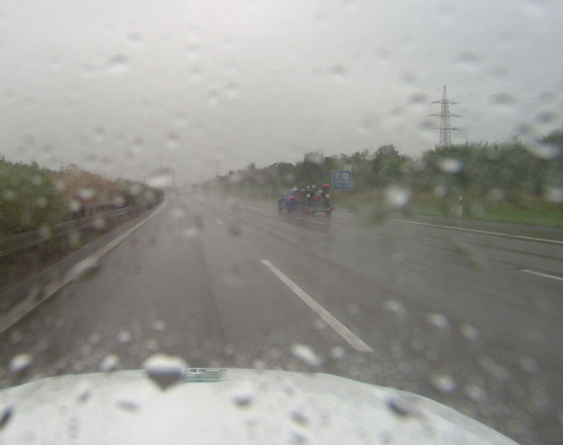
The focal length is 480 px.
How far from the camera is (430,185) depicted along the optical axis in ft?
131

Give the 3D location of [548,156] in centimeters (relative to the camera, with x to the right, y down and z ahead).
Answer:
(1388, -365, 2931)

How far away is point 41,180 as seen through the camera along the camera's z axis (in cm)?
995

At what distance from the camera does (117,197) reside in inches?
899

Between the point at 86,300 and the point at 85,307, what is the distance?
32cm

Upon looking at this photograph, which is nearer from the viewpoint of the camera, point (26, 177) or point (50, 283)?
point (50, 283)

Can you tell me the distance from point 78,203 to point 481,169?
27962mm

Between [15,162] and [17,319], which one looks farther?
[15,162]

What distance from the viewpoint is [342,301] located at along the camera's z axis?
6853 millimetres

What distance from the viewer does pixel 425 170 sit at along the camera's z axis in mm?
42113

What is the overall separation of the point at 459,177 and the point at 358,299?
32101mm

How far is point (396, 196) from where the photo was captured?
42.2 m

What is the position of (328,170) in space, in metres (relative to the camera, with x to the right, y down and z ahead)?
(4.37, -5.46, 51.41)

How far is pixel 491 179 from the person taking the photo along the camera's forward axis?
32630 mm

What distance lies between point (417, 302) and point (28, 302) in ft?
17.2

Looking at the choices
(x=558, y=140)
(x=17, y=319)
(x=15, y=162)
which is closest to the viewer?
(x=17, y=319)

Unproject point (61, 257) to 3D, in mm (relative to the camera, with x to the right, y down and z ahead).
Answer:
(-4702, 755, 9506)

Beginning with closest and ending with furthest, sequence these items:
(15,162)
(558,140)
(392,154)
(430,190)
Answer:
(15,162) → (558,140) → (430,190) → (392,154)

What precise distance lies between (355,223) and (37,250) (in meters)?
43.9

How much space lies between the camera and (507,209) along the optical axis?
27.5 metres

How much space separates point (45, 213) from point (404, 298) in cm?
700

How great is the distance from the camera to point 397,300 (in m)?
6.99

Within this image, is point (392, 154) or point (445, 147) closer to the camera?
point (445, 147)
